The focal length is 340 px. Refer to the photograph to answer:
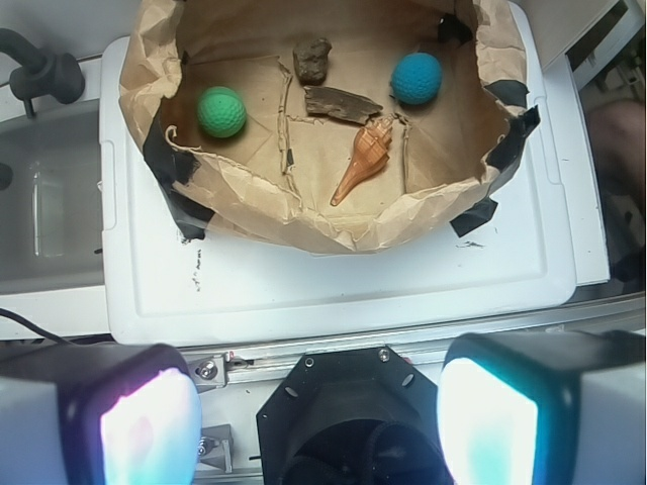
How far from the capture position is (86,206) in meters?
0.304

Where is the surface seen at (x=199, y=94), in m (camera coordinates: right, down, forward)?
(-0.098, -0.139, 0.298)

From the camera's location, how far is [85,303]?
0.295 m

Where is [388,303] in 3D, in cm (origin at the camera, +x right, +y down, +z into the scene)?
(7.0, 4.8, 28.5)

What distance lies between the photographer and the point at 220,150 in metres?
0.292

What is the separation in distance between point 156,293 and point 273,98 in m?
0.203

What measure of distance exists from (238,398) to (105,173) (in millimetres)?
235

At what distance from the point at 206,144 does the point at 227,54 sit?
90 millimetres

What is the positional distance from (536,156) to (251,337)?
11.98 inches

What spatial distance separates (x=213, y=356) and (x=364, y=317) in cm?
13.3

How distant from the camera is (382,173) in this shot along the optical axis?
0.951ft

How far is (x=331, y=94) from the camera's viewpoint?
0.926 ft

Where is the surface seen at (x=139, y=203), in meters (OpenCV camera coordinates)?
(-0.152, -0.040, 0.296)

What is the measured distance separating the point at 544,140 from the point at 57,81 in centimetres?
46.1

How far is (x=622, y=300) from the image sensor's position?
28.3cm

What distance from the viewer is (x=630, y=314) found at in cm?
28.2

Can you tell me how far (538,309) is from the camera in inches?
11.21

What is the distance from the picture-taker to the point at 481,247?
0.942 feet
